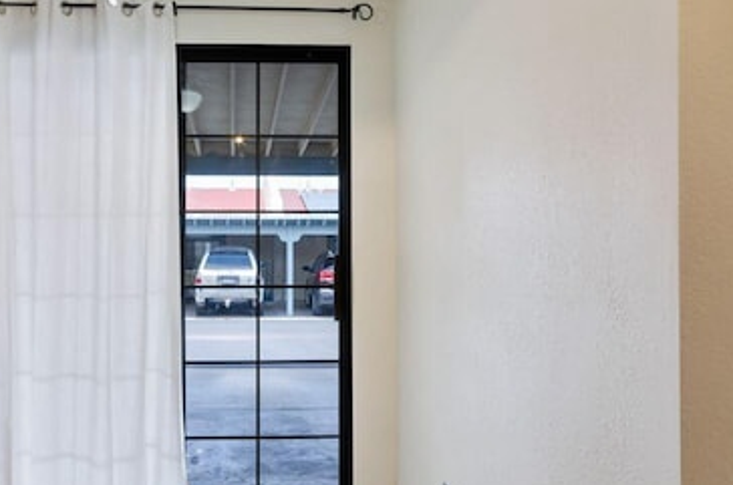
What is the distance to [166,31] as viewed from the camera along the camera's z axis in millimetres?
2656

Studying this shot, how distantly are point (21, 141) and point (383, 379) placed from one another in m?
1.93

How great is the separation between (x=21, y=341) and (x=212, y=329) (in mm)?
843

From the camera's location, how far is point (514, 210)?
1787 mm

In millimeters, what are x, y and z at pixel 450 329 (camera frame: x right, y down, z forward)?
(274, 298, 2292)

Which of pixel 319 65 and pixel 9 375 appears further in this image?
pixel 319 65

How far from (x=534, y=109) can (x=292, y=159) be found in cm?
151

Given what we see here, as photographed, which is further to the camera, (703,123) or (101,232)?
(101,232)

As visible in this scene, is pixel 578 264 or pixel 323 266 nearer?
pixel 578 264

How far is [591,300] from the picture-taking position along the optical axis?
4.68 ft

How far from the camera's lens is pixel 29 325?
2.52 metres

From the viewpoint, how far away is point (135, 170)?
261 centimetres

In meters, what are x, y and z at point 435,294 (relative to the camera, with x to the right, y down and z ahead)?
(0.24, 0.19, 2.45)

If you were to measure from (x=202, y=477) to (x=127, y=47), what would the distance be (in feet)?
6.64

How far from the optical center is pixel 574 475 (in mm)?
1496

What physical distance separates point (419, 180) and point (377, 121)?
49 centimetres

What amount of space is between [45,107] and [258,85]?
0.97 meters

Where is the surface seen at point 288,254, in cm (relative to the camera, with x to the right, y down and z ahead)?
(-38, 6, 300)

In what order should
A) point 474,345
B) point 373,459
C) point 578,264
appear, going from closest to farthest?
1. point 578,264
2. point 474,345
3. point 373,459

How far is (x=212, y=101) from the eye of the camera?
291 cm

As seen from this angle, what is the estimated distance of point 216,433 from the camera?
2.97m

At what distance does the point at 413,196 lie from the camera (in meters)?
2.72

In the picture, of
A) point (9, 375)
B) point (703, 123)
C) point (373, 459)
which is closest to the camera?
point (703, 123)
